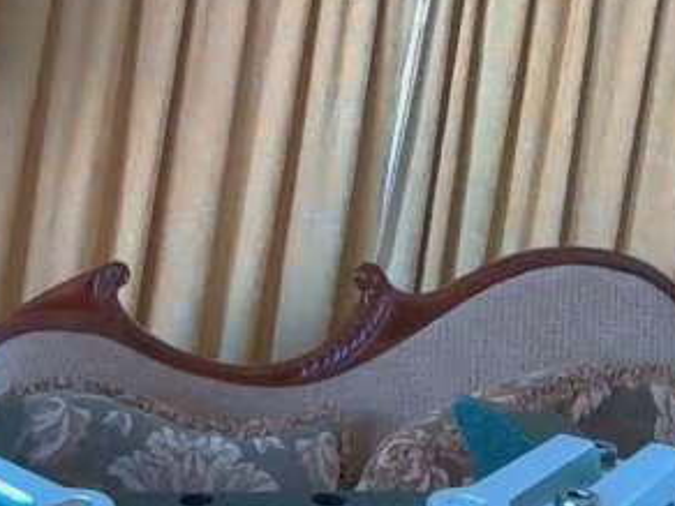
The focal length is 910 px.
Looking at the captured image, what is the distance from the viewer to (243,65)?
8.190ft

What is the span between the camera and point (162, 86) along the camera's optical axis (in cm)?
245.5

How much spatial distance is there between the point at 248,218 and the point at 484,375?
0.832 m

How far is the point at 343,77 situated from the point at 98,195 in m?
0.752

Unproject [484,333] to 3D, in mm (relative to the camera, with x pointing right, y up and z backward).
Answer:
(312, -174, -2073)

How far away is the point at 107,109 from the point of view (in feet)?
7.992

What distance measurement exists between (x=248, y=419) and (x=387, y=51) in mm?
1172

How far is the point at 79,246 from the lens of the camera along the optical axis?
244.4 centimetres

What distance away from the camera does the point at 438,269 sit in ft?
8.750

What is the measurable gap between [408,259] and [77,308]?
3.377 feet

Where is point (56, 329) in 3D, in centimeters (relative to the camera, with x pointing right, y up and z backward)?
(-60.1, -16.5, -190.1)

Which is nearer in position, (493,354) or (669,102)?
(493,354)

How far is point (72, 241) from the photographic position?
244.0cm

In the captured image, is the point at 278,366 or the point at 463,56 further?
the point at 463,56

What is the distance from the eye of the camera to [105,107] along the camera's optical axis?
2434 millimetres

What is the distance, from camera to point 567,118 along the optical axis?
2.728m

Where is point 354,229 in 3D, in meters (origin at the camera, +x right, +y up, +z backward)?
(0.042, 0.066, -2.577)

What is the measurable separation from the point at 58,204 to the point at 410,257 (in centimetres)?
99.2

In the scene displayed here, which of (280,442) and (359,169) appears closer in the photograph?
(280,442)

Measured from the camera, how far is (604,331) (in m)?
2.094

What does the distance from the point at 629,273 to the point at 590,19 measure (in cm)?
91.4
